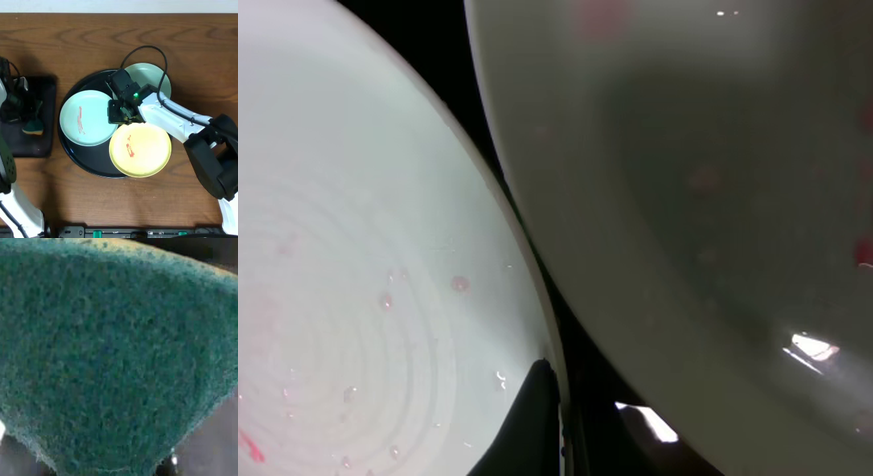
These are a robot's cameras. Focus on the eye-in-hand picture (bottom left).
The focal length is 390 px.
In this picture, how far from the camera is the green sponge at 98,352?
Depth: 2.6 inches.

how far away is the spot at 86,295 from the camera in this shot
2.5 inches.

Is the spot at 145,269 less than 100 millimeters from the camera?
Yes

